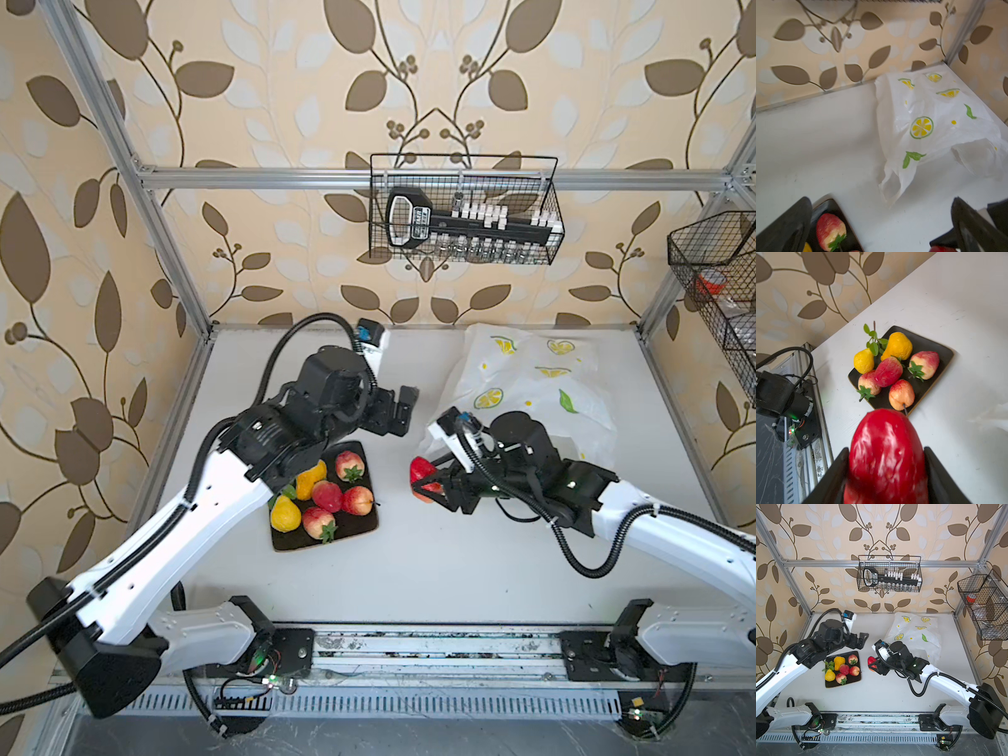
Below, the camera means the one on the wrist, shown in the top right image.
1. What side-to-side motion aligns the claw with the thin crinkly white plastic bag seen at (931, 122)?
Right by 5.0 inches
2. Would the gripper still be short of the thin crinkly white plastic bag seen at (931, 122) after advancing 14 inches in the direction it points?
Nope
